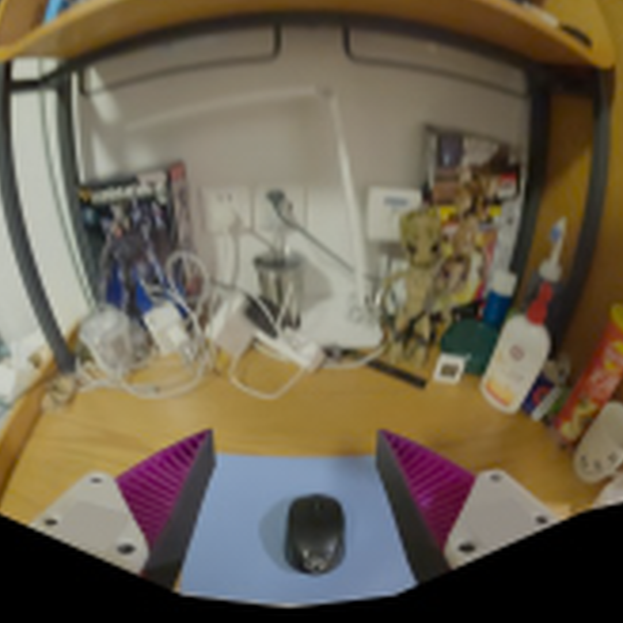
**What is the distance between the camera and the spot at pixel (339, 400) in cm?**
46.8

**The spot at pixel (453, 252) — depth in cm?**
54.4

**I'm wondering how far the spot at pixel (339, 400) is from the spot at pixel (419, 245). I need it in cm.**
26.1

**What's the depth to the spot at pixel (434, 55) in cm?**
40.4

